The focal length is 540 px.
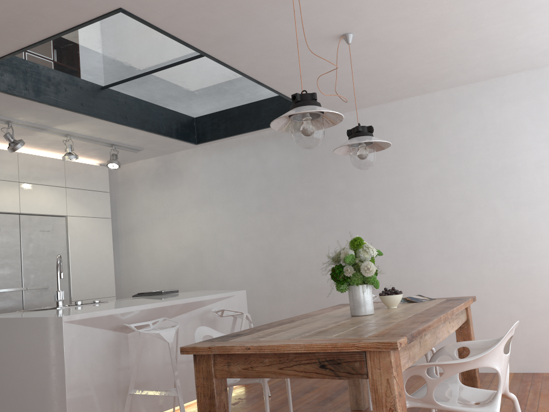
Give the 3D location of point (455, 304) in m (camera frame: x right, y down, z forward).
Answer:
(1.04, 0.56, 3.05)

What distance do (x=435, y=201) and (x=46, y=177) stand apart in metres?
3.93

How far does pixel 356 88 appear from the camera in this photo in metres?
4.60

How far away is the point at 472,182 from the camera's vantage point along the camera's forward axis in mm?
4680

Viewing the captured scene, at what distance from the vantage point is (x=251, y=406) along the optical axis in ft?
13.6

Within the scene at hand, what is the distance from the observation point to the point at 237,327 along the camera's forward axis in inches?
194

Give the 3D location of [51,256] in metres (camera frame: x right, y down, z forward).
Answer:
(-2.30, 0.52, 5.56)

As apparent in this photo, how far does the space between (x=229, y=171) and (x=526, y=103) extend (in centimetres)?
301

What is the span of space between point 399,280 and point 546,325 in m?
1.25

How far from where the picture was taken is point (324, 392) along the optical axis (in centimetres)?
437

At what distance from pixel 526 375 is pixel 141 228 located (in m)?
4.36

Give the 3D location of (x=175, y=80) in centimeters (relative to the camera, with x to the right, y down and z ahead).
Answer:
(-89, -113, 484)

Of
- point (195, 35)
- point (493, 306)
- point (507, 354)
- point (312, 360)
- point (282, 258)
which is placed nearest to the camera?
point (312, 360)

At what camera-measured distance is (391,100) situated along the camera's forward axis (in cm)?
504

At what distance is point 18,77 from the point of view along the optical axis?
13.3 ft

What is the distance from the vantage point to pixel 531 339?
14.4 ft

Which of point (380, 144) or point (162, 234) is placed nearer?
point (380, 144)

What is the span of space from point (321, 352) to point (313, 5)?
6.53ft

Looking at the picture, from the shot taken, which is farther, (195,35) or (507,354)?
(195,35)

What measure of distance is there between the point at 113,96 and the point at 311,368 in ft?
12.0

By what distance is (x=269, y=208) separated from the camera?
563 cm

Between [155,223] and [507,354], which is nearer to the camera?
[507,354]

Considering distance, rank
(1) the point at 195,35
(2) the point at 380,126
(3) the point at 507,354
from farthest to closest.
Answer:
(2) the point at 380,126 → (1) the point at 195,35 → (3) the point at 507,354
